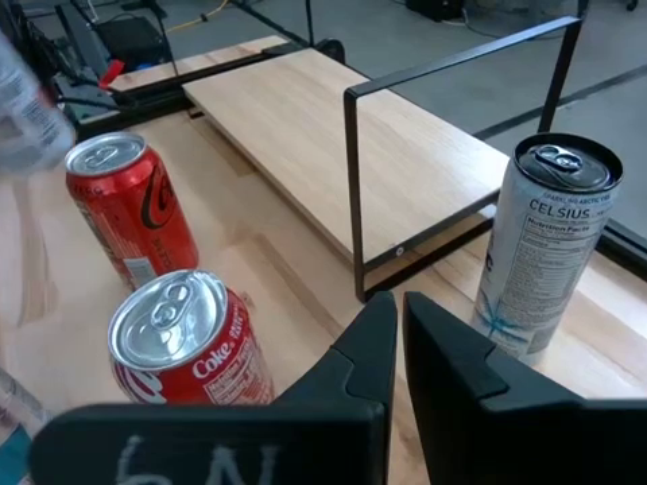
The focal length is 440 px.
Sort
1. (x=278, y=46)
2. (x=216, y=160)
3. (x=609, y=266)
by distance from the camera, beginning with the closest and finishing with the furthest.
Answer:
1. (x=609, y=266)
2. (x=216, y=160)
3. (x=278, y=46)

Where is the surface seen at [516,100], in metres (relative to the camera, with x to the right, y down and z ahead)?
(1.049, -0.771, 2.278)

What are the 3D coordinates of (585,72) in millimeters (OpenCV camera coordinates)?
(1566, -1019, 2460)

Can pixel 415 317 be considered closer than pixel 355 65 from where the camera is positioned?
Yes

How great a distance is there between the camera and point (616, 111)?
6.937ft

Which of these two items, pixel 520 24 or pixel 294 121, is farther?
pixel 520 24

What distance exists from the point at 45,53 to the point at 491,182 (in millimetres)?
516

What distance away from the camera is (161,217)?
34.4 centimetres

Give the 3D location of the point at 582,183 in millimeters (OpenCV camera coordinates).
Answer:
(124, -28, 198)

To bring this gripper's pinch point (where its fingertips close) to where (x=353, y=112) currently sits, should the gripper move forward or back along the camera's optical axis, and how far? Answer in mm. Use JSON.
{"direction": "forward", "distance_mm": 132}

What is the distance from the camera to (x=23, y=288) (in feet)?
1.330

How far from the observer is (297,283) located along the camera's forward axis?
1.243 feet

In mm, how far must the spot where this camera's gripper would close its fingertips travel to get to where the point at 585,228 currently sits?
147

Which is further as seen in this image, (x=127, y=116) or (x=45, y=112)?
(x=127, y=116)

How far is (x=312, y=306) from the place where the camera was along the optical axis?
0.359 metres

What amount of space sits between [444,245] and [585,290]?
4.83 inches

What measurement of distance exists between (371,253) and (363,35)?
10.537 feet

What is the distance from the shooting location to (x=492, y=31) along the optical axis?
2.962m

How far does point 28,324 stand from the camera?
1.231 ft

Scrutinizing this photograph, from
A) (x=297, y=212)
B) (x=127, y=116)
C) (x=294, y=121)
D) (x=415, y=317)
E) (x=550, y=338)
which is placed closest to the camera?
(x=415, y=317)

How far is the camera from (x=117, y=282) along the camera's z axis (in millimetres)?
400

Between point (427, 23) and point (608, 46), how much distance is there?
1267mm

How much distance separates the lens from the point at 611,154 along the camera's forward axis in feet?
0.698

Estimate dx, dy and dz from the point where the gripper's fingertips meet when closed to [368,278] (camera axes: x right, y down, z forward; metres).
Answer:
(0.018, 0.012, 0.262)

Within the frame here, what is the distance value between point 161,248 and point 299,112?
0.785ft

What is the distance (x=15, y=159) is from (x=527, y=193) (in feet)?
1.127

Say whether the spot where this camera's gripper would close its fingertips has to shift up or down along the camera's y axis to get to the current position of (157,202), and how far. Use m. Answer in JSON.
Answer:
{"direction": "up", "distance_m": 0.047}
